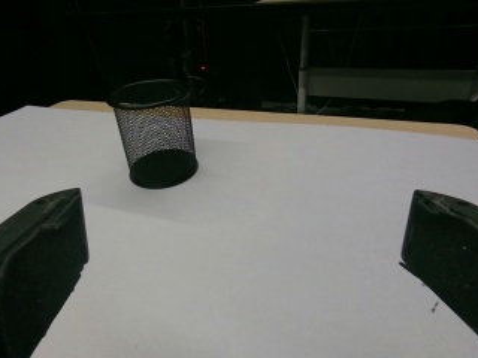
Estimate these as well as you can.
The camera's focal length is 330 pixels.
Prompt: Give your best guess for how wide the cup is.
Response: Approximately 0.074 meters.

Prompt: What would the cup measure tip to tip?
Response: Approximately 0.125 meters.

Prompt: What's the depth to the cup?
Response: Approximately 0.330 meters.

